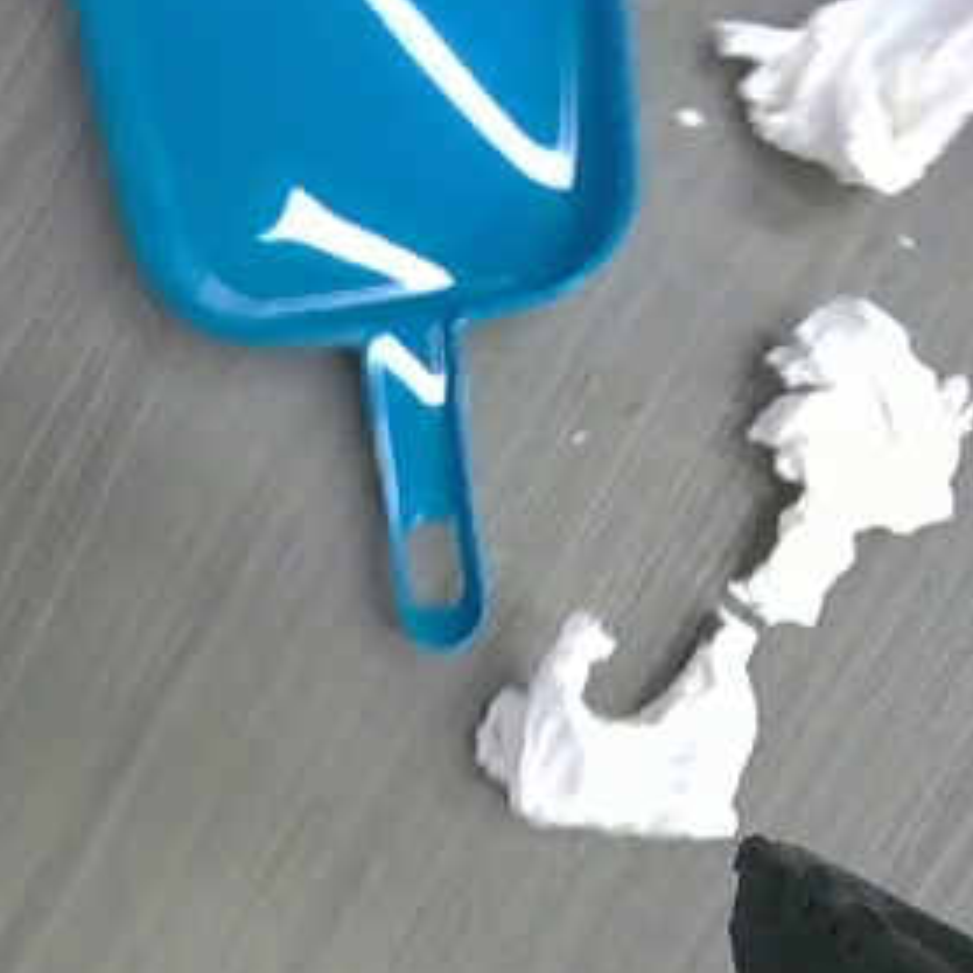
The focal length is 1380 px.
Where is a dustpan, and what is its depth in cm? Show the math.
Location: (355, 43)
Edges: (143, 258), (625, 224)
Size in pixels = √((625 − 143)² + (258 − 224)²) = 483 px
Real size ≈ 10.8 cm
Distance = focal length × real size ÷ size in pixels = 1380 × 10.8 ÷ 483 = 30.9 cm
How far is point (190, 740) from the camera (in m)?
0.34
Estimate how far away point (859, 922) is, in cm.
11.3
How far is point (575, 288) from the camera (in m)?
0.31
